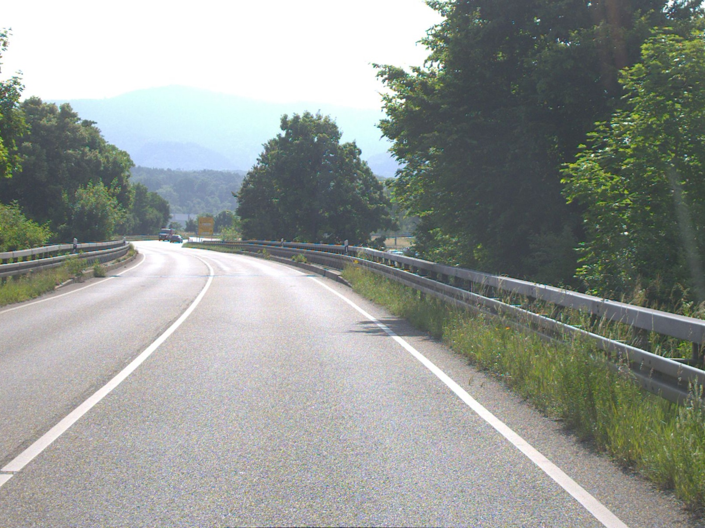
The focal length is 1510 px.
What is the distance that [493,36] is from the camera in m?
29.3

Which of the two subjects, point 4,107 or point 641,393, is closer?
point 641,393

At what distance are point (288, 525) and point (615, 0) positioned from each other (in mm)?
22345

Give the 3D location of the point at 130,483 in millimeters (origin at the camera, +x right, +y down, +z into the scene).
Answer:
(-1354, 1332, 9197)

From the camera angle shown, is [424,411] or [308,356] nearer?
[424,411]

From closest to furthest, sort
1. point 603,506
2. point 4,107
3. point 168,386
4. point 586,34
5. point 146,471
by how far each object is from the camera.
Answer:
point 603,506 → point 146,471 → point 168,386 → point 586,34 → point 4,107

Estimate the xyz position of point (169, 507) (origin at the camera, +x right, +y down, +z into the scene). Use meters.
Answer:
(-1.03, 1.36, 8.47)

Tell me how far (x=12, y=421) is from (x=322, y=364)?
247 inches

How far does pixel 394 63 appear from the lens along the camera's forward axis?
3007cm

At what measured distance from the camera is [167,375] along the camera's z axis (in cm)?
1617

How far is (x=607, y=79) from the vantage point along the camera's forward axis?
88.6 ft

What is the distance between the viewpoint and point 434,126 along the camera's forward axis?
29032 mm

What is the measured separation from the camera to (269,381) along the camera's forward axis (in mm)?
15782

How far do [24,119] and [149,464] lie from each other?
2874 cm

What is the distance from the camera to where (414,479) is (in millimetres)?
9607

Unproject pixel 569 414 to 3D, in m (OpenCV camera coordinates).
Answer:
(1.83, 1.26, 12.75)

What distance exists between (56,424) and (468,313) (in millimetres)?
11285

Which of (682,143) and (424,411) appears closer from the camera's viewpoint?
(424,411)

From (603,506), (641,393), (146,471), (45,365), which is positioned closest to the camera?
(603,506)

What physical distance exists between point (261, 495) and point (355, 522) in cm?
106

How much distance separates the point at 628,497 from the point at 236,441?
339 cm

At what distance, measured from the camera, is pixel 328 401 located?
14027mm

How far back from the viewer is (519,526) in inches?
320
